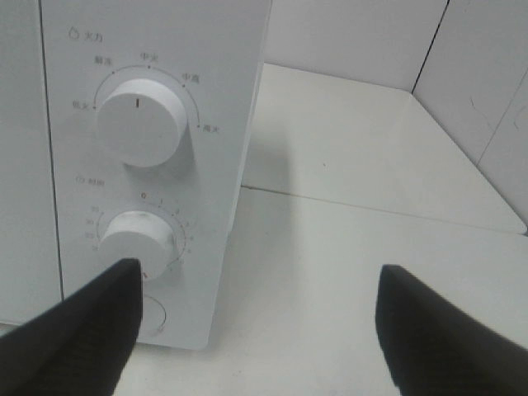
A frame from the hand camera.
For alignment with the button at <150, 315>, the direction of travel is left.
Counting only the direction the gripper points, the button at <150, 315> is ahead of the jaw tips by 110 mm.
